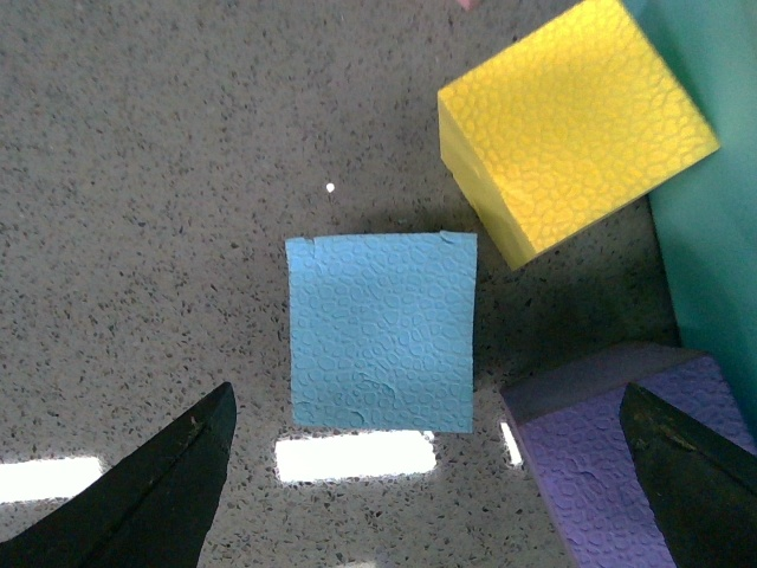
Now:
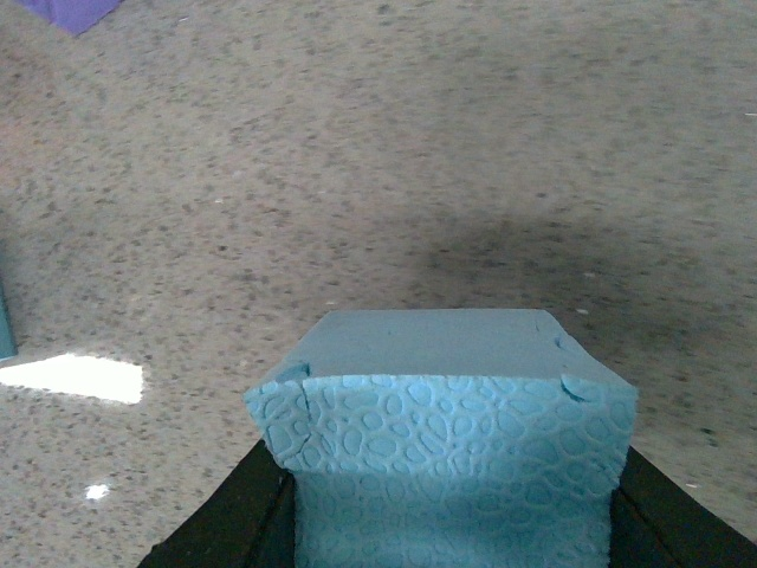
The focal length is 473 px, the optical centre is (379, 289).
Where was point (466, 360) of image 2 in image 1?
moved
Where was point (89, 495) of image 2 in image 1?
out of view
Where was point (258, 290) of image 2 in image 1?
[11, 236]
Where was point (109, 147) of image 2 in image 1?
out of view
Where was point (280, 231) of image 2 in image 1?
[22, 183]
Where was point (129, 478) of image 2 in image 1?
out of view
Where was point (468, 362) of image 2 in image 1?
moved
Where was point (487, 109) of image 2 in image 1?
[157, 54]
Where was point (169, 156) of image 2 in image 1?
out of view
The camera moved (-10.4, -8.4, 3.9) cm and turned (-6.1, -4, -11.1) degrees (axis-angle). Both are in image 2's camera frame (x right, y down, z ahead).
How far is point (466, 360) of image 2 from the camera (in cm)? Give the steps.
In image 1: it moved, so can't triangulate
Depth ≈ 7.3 cm
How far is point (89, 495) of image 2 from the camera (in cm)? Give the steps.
In image 1: out of view, so can't triangulate
Depth ≈ 21.9 cm
